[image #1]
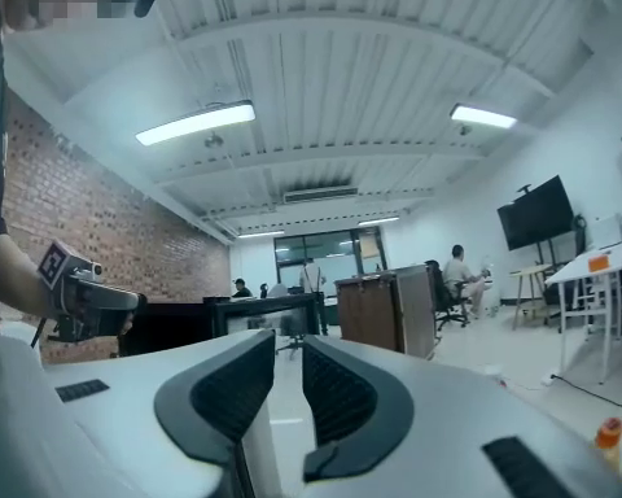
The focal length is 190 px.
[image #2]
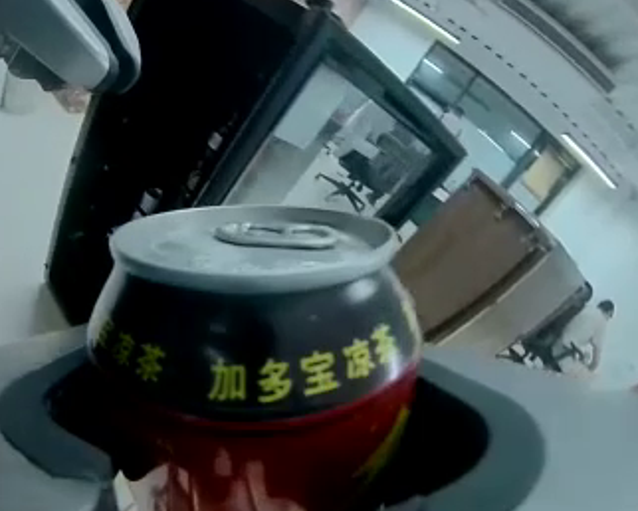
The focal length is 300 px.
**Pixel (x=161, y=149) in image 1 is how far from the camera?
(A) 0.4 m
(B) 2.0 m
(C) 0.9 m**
(B)

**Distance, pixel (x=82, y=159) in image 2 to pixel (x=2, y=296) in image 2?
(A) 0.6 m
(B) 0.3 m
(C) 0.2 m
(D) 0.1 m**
(A)

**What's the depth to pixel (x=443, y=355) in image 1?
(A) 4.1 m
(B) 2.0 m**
(B)

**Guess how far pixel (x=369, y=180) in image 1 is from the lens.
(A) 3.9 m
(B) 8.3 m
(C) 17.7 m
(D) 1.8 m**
(A)

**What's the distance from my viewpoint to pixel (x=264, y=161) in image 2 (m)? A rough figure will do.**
0.4 m.

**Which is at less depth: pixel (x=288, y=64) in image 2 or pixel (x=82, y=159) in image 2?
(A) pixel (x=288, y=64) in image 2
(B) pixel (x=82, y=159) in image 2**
(A)

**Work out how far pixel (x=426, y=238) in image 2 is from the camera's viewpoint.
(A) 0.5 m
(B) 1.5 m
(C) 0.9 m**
(B)

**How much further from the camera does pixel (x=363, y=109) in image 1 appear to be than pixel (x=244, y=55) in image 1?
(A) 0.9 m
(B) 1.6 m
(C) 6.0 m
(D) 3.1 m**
(A)

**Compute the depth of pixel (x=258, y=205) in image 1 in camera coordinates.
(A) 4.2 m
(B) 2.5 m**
(A)

